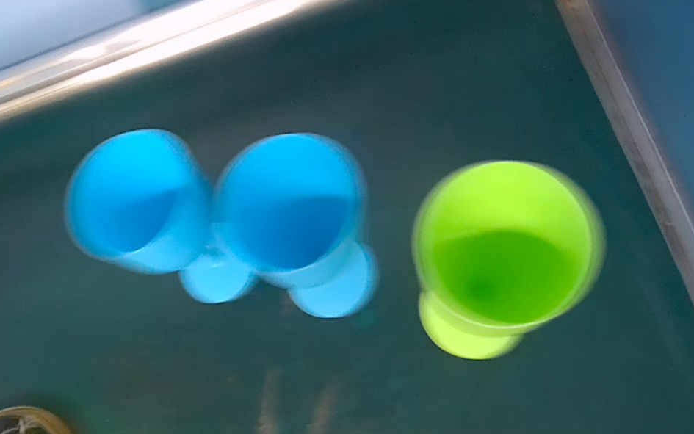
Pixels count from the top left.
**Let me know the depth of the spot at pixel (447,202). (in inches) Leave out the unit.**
11.5

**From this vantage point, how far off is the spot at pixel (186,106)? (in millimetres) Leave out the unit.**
523

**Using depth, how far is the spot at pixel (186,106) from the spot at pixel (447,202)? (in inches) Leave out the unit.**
13.5

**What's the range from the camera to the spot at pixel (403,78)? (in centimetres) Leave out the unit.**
49.6

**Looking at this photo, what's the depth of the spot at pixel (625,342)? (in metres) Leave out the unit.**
0.398

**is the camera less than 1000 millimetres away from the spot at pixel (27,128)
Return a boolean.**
true

